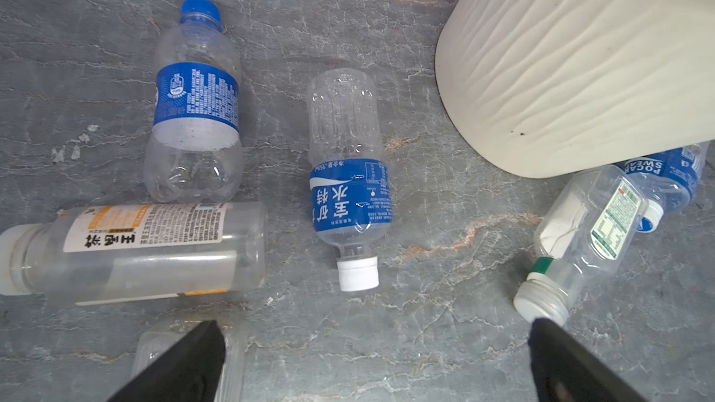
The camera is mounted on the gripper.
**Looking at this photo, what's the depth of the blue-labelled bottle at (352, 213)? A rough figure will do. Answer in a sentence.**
The depth of the blue-labelled bottle at (352, 213) is 22 cm.

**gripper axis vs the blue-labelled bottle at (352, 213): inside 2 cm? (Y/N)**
N.

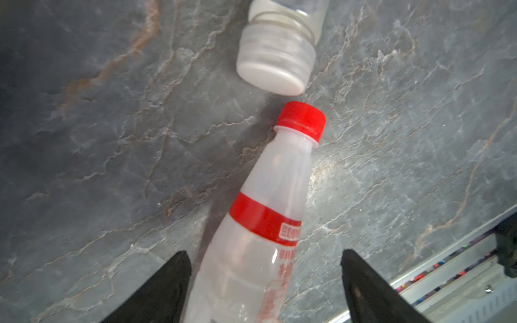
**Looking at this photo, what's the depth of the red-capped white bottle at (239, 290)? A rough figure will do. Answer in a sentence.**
The depth of the red-capped white bottle is 9 cm.

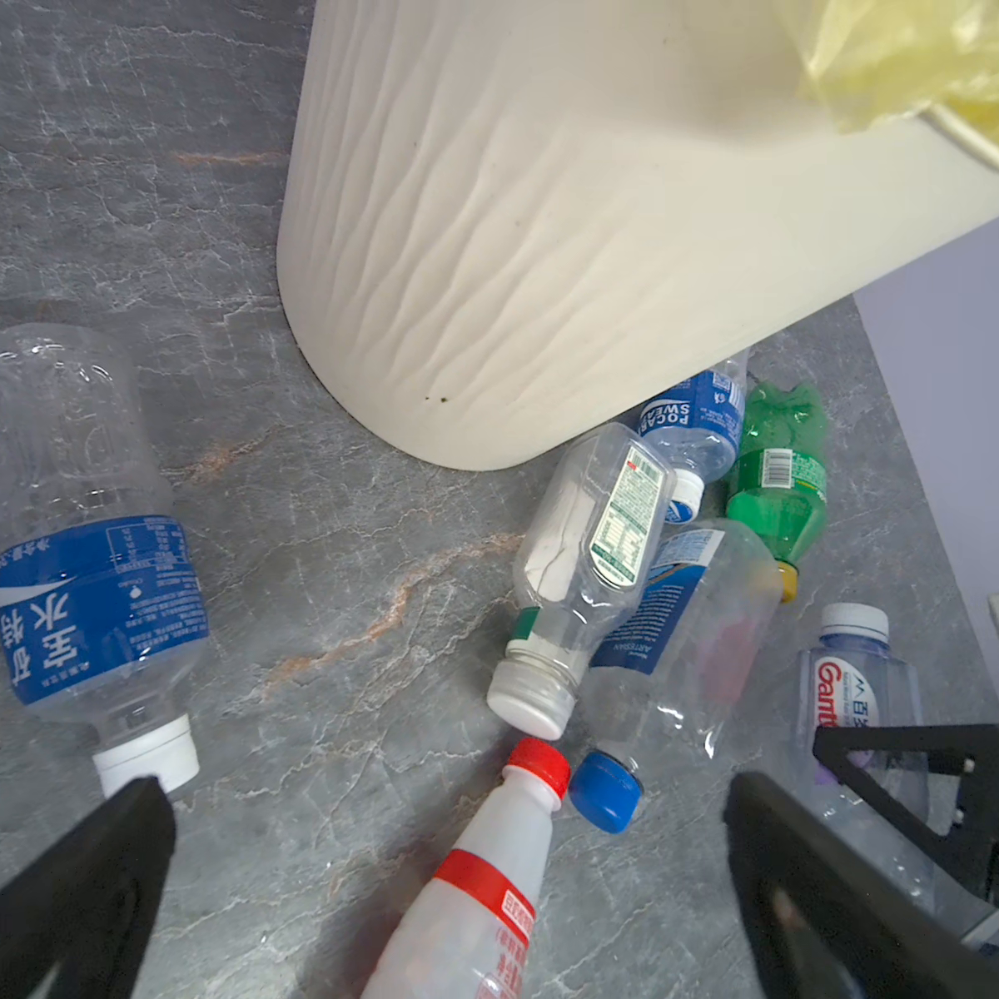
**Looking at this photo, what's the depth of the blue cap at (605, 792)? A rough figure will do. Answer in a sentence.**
The depth of the blue cap at (605, 792) is 27 cm.

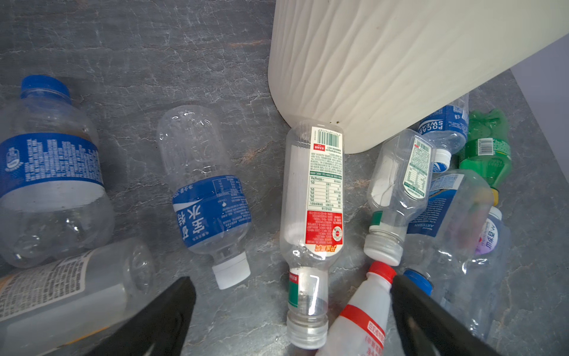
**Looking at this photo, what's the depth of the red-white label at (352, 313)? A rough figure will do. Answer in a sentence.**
The depth of the red-white label at (352, 313) is 21 cm.

